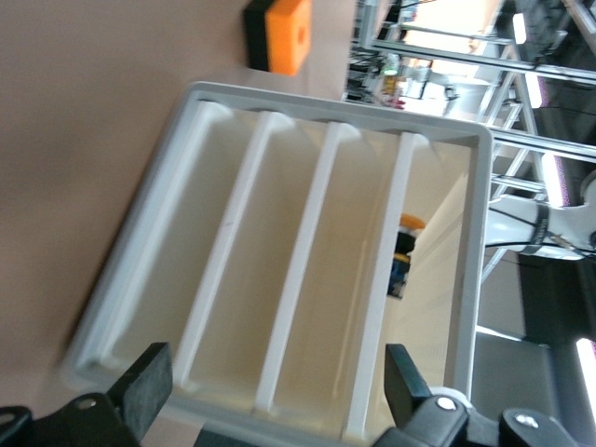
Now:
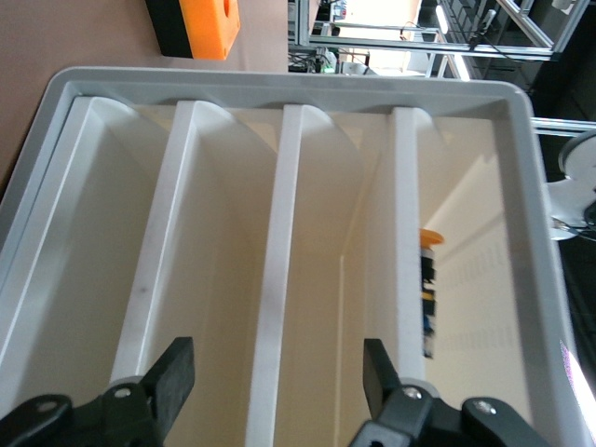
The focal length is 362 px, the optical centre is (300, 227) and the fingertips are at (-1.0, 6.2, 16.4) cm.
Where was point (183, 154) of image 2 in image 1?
[259, 149]
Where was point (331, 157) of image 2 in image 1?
[359, 160]
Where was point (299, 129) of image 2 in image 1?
[336, 140]
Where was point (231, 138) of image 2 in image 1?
[292, 138]
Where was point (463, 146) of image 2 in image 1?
[454, 163]
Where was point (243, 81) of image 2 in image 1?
[305, 103]
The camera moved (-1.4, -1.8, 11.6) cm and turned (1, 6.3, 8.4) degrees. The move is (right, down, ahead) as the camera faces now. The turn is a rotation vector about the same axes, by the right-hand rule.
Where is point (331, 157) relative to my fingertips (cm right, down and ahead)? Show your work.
In image 1: (359, 160)
Lens distortion: small
With the camera's turn undone = (359, 160) rotated by (-1, -6.3, -8.4) degrees = (309, 162)
Shift in x = 309 - 331 = -22 px
Pixels from centre = 309 - 300 = 9 px
Depth = (focal length · move right - pixels from centre · move ahead) / shift = (362 · (-1.4) - 9 · 11.6) / (-22) = (-506.8 - 104.4) / (-22) = -611.2 / (-22) = 27.8 cm
Right of the camera = (x - centre x) · depth / focal length = (331 - 300) · 27.8 / 362 = 2.4 cm
Down from the camera = (y - centre y) · depth / focal length = (157 - 227) · 27.8 / 362 = -5.4 cm
Offset = (right, down, depth) - fingertips = (2.4, -5.4, 27.8) - (-1.0, 6.2, 16.4) = (3.4, -11.6, 11.4) cm
Between the fingers? no
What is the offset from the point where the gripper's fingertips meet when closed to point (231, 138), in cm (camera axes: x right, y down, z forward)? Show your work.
In image 1: (292, 138)
Lens distortion: small, but the shift is too small to rely on once the turn is undone
Depth ≈ 25.1 cm
Right of the camera = (x - centre x) · depth / focal length = (231 - 300) · 25.1 / 362 = -4.8 cm
Down from the camera = (y - centre y) · depth / focal length = (138 - 227) · 25.1 / 362 = -6.2 cm
Offset = (right, down, depth) - fingertips = (-4.8, -6.2, 25.1) - (-1.0, 6.2, 16.4) = (-3.8, -12.4, 8.7) cm
Between the fingers? no
